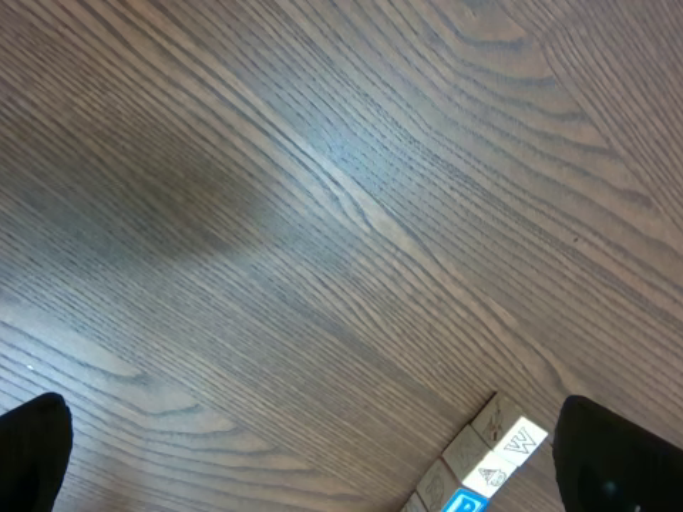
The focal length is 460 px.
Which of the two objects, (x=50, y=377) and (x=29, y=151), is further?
(x=50, y=377)

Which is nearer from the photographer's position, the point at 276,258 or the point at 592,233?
the point at 276,258

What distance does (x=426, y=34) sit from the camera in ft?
0.820

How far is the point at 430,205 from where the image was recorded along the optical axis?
279mm

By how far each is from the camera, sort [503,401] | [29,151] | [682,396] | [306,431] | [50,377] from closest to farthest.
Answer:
[29,151]
[50,377]
[306,431]
[503,401]
[682,396]

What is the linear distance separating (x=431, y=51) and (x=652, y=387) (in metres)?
0.314

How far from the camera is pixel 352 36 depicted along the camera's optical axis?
0.785 ft

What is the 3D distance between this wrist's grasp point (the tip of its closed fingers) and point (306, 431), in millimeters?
223

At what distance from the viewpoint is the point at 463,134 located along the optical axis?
272mm

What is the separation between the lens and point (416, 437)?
32.8 centimetres

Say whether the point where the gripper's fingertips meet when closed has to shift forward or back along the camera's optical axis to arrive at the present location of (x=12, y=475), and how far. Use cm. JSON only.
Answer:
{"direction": "back", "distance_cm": 2.5}

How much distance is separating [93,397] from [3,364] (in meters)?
0.050

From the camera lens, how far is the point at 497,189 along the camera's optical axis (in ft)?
0.948

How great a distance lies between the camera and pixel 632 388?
1.220 ft

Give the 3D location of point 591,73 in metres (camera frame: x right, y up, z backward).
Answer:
(0.147, 0.108, -0.284)

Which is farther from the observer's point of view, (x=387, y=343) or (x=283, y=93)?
(x=387, y=343)

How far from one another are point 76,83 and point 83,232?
0.240 ft

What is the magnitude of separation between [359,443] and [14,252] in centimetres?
24.0

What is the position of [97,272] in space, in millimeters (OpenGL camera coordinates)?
(-130, -9, -237)

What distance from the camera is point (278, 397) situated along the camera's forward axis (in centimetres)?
28.9

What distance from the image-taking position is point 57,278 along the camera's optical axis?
0.759ft

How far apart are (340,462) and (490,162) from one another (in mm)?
220

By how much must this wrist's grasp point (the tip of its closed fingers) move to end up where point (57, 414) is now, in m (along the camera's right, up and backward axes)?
(-0.045, 0.004, 0.012)

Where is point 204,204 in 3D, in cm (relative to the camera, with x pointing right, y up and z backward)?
(-7.4, 2.8, -24.2)

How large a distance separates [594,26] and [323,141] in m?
0.172

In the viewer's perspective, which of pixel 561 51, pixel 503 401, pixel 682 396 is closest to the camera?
pixel 561 51

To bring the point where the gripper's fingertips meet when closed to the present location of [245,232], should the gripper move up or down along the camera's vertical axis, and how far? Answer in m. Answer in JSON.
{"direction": "up", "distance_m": 0.047}
